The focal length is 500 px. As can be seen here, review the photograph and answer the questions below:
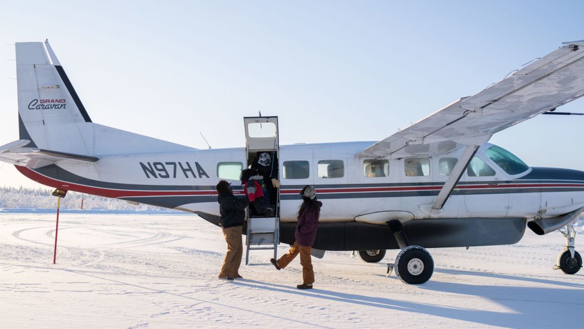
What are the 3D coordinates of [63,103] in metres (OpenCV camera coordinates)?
(-4.79, -1.29, 10.52)

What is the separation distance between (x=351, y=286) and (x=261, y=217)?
84.8 inches

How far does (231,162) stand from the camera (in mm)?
9925

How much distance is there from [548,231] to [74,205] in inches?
2080

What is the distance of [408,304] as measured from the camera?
6.72m

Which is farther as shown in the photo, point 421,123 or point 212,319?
point 421,123

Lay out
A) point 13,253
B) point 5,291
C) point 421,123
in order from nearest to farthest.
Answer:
point 5,291, point 421,123, point 13,253

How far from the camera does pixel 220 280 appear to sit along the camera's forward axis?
8578 millimetres

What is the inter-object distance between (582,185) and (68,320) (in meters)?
9.55

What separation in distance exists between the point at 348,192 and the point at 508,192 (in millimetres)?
3175

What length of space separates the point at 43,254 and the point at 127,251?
2.00 metres

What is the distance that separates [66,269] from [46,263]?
3.83ft

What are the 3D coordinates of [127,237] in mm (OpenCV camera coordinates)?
(-5654, 2520, 17195)

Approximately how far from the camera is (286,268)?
10.6 metres

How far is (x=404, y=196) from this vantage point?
965 cm

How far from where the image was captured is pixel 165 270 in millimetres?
9658

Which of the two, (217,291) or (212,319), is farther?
(217,291)

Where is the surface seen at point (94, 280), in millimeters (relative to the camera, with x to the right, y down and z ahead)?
(-3184, 1867, 8064)

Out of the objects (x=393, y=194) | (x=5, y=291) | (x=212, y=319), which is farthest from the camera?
(x=393, y=194)

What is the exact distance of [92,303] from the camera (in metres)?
6.14

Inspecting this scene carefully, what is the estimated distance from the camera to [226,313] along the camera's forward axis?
5.80 meters

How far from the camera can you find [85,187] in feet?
33.2

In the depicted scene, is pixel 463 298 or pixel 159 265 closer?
pixel 463 298
